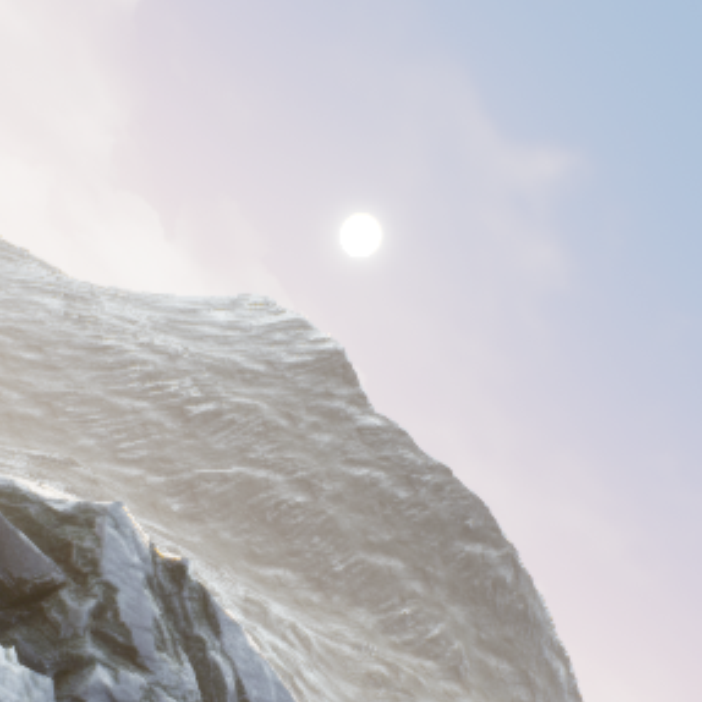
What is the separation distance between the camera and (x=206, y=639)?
2175cm

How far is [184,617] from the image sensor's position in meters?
22.1

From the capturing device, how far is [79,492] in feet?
227

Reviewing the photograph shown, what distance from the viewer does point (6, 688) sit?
45.4ft

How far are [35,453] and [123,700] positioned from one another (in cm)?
6155

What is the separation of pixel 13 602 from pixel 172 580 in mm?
4913

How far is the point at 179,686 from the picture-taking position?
19.5 metres

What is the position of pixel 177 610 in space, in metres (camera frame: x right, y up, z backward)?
(-5.24, -7.85, -22.09)

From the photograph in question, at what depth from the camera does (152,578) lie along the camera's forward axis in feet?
71.9

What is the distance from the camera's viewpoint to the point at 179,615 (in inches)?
868

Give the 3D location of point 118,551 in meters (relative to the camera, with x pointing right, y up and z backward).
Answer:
(-6.71, -5.80, -21.20)

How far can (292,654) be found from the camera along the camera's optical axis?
2265 inches

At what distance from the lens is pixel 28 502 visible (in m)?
22.9

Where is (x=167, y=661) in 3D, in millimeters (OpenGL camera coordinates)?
(-5012, -8508, -19749)
